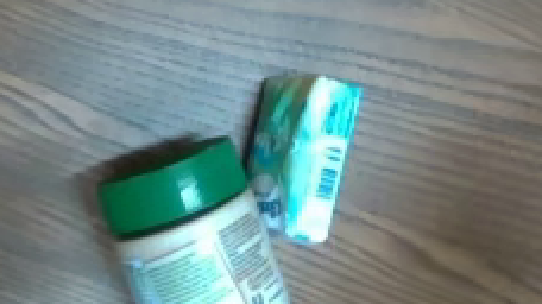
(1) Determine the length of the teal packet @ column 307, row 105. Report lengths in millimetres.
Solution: Somewhere around 72 mm.
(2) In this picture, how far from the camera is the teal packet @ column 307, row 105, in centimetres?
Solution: Maybe 35.5 cm.
